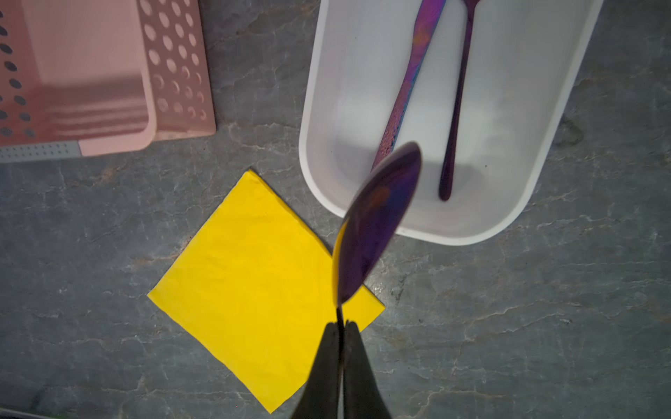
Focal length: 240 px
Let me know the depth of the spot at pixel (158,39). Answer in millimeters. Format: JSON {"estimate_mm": 167}
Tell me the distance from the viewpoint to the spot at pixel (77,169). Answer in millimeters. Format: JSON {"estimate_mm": 269}
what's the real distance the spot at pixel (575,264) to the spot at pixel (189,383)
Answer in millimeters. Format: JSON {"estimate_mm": 462}
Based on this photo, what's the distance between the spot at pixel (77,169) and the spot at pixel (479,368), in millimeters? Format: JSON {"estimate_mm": 499}
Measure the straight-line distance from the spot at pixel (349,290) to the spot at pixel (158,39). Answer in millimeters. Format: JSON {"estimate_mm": 209}
